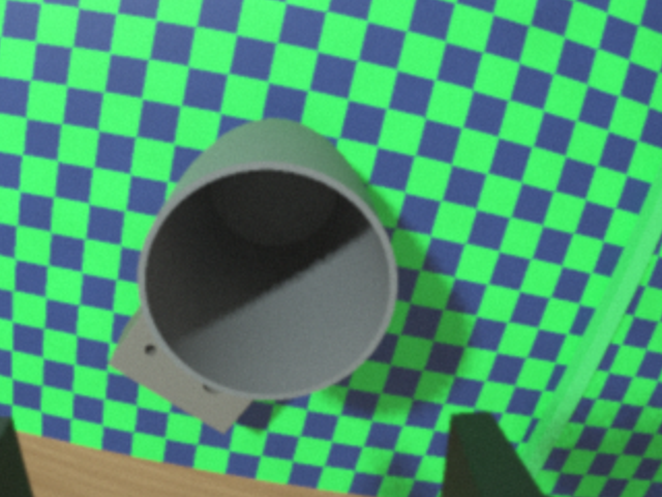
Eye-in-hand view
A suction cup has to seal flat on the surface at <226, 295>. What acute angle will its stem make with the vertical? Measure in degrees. 86
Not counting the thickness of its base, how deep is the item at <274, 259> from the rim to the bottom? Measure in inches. 4.2
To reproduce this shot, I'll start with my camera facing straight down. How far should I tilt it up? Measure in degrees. 21
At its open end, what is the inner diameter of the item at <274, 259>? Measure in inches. 2.7
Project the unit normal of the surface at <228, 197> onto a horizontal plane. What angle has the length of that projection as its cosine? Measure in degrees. 90
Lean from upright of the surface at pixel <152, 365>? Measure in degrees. 89
